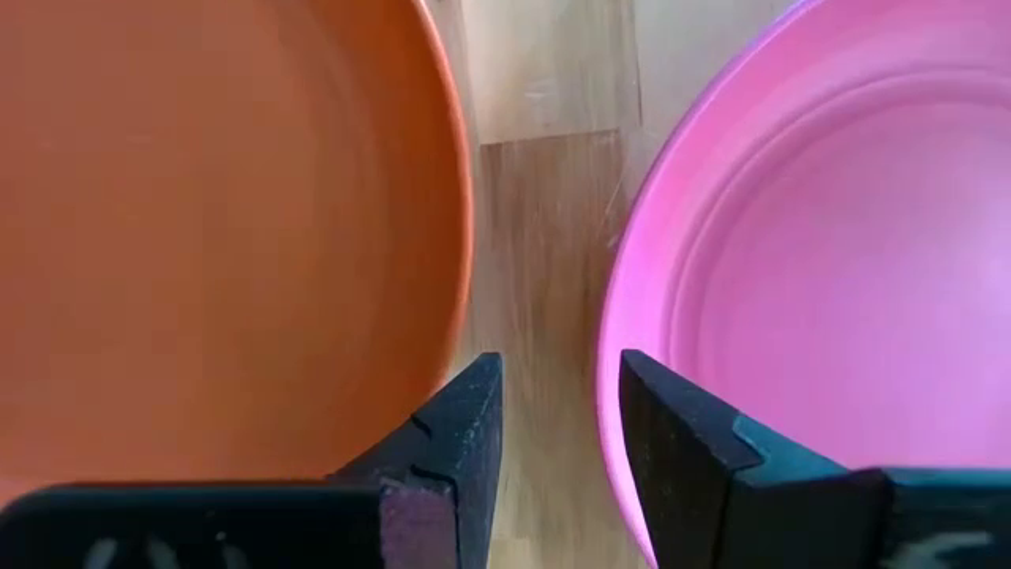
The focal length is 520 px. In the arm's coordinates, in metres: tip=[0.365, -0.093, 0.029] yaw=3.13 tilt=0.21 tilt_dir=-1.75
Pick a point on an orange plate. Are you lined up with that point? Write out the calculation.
Orange plate: pixel (237, 190)
Going straight down, the gripper lands at: (548, 330)
Gap right in the image ≈ -0.082 m
Gap up in the image ≈ 0.039 m
Image right, in the arm's axes = (cos(yaw), sin(yaw)) = (cos(3.13), sin(3.13)) = (-1.000, 0.012)
Image up, in the arm's axes = (-sin(yaw), cos(yaw)) = (-0.012, -1.000)
Move = gap right * image right + gap up * image up = -0.082 * (-1.000, 0.012) + 0.039 * (-0.012, -1.000) = (0.082, -0.040) m
New position = tip + move = (0.365, -0.093) + (0.082, -0.040) = (0.447, -0.133) m
Distance to move = sqrt(0.082^2 + (-0.040)^2) = 0.091 m
Lined up (within 0.02 m)? 0.091 >= 0.02, so no
